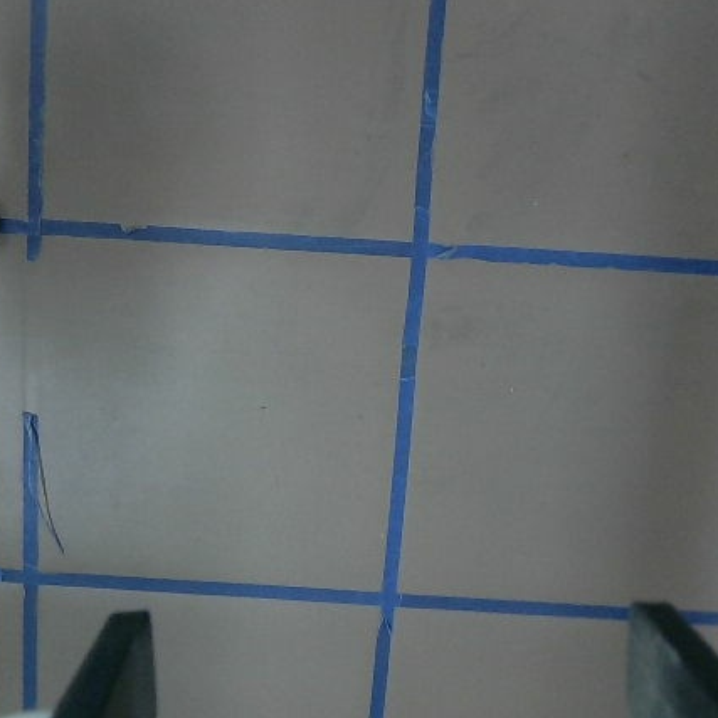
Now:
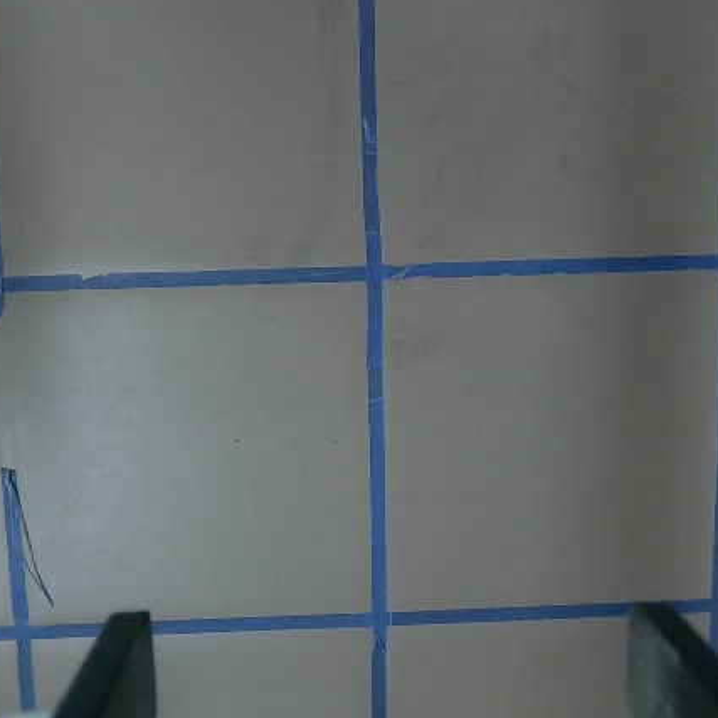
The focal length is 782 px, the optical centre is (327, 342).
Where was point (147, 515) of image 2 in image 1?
[165, 473]
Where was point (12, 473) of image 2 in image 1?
[34, 418]
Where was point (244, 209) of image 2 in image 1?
[293, 172]
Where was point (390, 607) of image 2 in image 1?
[401, 589]
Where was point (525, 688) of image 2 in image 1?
[528, 683]
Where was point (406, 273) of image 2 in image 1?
[452, 253]
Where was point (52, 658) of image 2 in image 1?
[58, 605]
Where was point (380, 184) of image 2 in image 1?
[435, 158]
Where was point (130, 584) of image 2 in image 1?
[142, 540]
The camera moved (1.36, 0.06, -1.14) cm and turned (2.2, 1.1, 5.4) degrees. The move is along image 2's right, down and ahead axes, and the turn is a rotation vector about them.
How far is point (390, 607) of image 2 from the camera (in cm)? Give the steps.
Same point in image 1: (401, 589)
Lens distortion: small
Corrected for the turn = (401, 589) rotated by (-2.2, -1.1, -5.4) degrees = (411, 614)
Parallax in x = 411 − 390 = 21 px
Pixels from centre = 411 − 327 = 84 px
Depth = (focal length × move right − pixels from centre × move ahead) / parallax = (782 × 1.36 − 84 × (-1.14)) / 21 = (1063.52 − (-95.76)) / 21 = 1159.28 / 21 = 55.2 cm
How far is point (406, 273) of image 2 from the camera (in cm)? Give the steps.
Same point in image 1: (452, 253)
Lens distortion: small
Corrected for the turn = (452, 253) rotated by (-2.2, -1.1, -5.4) degrees = (429, 273)
Parallax in x = 429 − 406 = 23 px
Pixels from centre = 429 − 327 = 102 px
Depth = (focal length × move right − pixels from centre × move ahead) / parallax = (782 × 1.36 − 102 × (-1.14)) / 23 = (1063.52 − (-116.28)) / 23 = 1179.8 / 23 = 51.3 cm
